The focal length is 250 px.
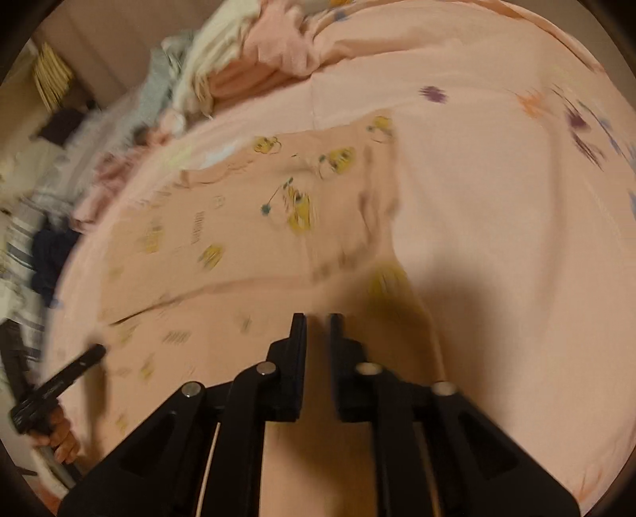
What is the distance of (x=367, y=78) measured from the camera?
20.6 centimetres

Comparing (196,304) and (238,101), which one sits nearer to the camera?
(196,304)

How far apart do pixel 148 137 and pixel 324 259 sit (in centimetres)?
45.2

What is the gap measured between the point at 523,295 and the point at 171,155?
16.44 inches

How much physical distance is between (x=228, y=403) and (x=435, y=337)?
0.09 m

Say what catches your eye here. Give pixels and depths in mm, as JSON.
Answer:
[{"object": "sheet", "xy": [496, 238], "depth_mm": 108}]

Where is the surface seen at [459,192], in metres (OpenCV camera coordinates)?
(0.085, -0.042, 0.127)

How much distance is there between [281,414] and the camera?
0.207 ft

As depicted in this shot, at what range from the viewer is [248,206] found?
0.586 feet

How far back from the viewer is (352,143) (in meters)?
0.17

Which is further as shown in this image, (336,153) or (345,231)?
(336,153)

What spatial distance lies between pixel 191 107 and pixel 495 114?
0.37m

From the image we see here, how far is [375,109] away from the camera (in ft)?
0.60

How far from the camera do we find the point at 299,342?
0.09m

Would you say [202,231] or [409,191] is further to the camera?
[202,231]

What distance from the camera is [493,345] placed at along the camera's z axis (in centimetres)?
8.9

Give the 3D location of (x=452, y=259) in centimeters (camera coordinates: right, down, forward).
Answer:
(6.9, 0.0, 11.3)

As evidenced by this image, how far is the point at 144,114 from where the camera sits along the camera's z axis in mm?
311
